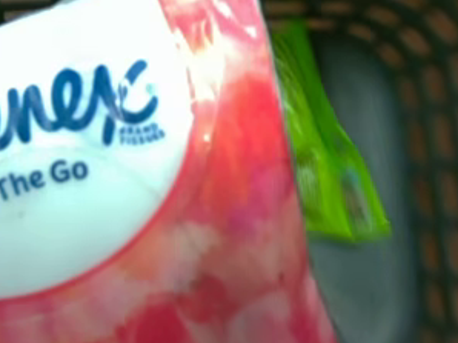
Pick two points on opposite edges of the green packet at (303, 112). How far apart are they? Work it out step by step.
Actual size ≈ 14.6 cm
Edge pixels: (272, 34), (354, 241)
Size in pixels = sqrt((354 - 272)^2 + (241 - 34)^2) = 223 px
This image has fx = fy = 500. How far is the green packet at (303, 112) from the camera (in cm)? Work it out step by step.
Depth = focal length * actual size / size in pixels = 500 * 14.6 / 223 = 32.7 cm
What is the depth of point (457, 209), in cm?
29.3
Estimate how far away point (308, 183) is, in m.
0.32
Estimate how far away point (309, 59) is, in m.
0.33
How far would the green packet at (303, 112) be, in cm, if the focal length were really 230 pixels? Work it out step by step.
Depth = focal length * actual size / size in pixels = 230 * 14.6 / 223 = 15.1 cm
